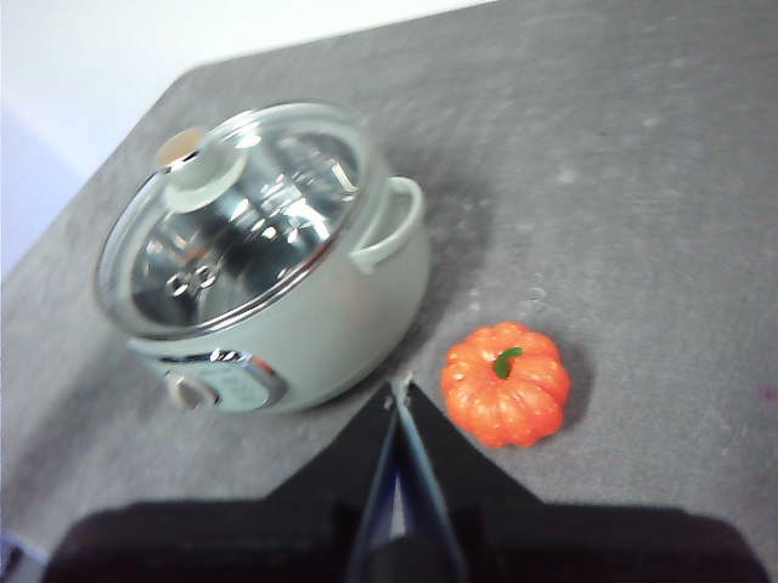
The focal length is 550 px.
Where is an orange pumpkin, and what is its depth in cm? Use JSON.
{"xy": [503, 377], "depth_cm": 33.8}
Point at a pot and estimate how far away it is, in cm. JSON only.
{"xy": [263, 270], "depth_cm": 54.0}
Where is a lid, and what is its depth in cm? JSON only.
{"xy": [244, 203], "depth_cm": 51.3}
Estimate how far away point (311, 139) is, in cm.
47.3
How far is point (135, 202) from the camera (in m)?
0.477
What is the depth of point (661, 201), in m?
0.434
